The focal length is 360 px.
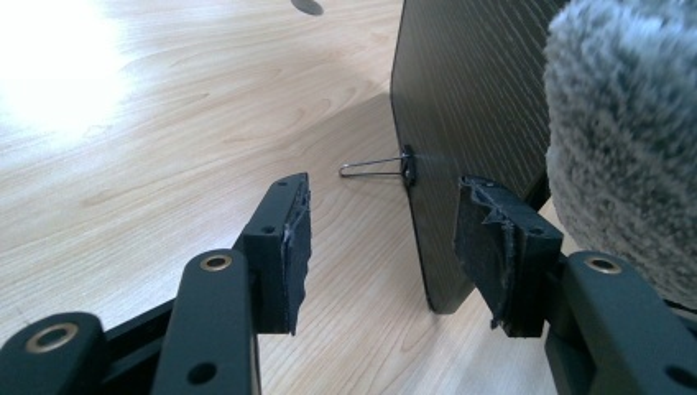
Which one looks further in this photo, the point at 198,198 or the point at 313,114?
the point at 313,114

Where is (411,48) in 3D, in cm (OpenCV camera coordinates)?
(6.4, -15.0, 35.9)

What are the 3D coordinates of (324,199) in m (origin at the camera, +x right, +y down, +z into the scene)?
(-0.021, 0.002, 0.319)

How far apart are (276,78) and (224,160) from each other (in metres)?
0.14

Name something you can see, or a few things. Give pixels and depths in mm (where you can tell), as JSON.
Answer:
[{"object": "thin wire stand", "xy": [370, 170]}, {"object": "table", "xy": [166, 124], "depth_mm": 305}]

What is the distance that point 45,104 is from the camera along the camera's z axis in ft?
0.90

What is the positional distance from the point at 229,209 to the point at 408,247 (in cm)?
15.8

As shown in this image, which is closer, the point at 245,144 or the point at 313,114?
the point at 245,144

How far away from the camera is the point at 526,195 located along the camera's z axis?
6.92 inches

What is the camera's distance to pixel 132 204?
25.2cm

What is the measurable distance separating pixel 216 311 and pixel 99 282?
20.7 centimetres

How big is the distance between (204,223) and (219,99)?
14.0 cm

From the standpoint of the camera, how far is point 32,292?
202 millimetres

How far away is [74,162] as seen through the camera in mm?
255

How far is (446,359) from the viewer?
0.897 ft

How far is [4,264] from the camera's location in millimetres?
205

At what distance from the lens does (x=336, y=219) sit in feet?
1.02

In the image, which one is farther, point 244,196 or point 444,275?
point 244,196
